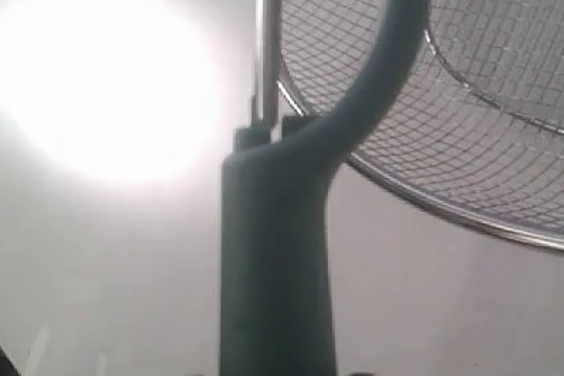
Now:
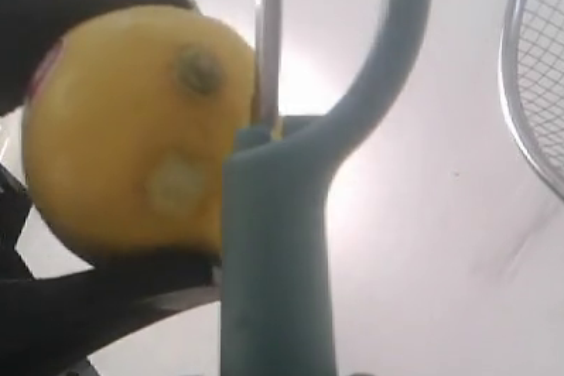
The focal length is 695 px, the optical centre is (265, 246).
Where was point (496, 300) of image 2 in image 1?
hidden
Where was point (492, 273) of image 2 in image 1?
hidden
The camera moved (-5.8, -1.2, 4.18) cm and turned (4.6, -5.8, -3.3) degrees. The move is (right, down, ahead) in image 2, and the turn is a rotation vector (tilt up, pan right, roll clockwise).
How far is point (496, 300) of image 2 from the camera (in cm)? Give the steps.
In image 1: hidden, so can't triangulate
Depth by eye: about 33.4 cm
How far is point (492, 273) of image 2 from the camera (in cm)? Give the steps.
In image 1: hidden, so can't triangulate
Depth by eye: about 34.0 cm
